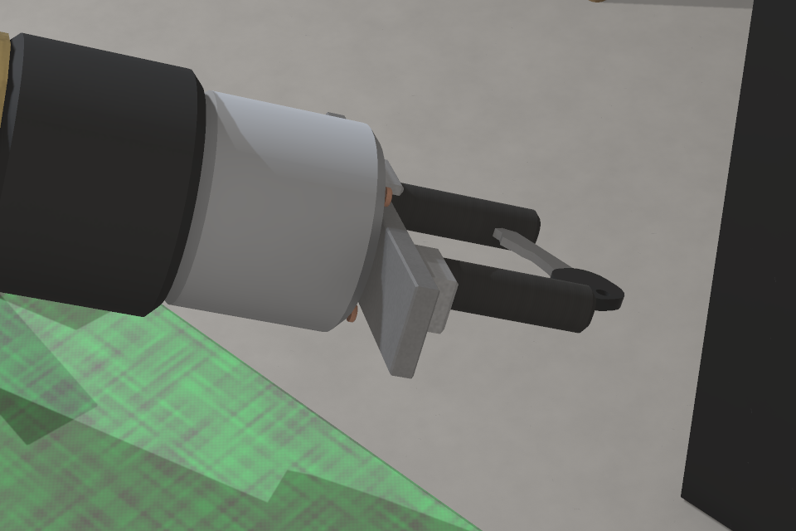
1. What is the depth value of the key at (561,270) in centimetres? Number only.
50.7
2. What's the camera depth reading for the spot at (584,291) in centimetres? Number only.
48.4
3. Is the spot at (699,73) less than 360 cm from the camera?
yes
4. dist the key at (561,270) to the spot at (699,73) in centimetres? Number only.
167.6
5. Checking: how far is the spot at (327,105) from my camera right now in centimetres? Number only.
210.9
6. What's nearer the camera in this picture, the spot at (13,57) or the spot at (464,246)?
spot at (13,57)
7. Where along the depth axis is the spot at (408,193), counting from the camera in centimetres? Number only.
52.1
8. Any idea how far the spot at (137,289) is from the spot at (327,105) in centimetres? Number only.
165.9
